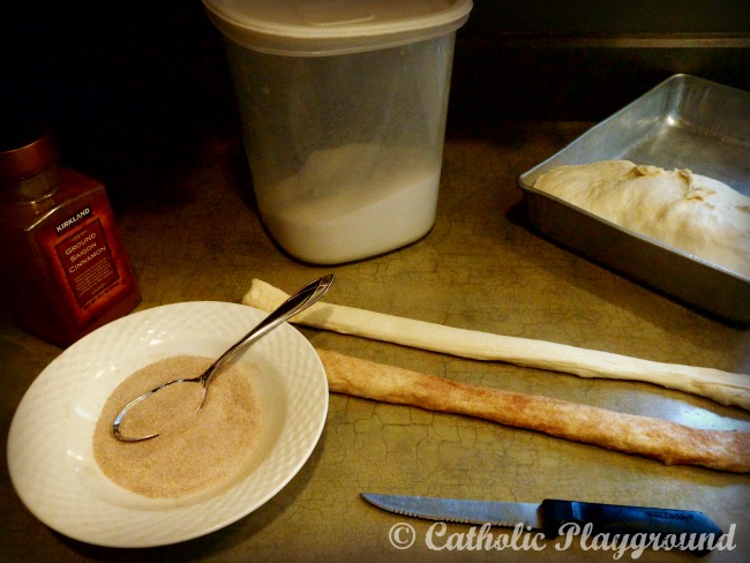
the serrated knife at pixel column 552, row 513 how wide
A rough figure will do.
2 cm
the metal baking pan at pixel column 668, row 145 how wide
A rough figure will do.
20 cm
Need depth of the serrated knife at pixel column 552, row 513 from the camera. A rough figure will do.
I'd say 47 cm.
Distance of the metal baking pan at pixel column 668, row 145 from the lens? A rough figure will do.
That's 79 cm.
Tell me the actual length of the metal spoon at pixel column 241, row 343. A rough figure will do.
It comes to about 18 cm.
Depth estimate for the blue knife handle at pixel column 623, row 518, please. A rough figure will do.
Maybe 47 cm.
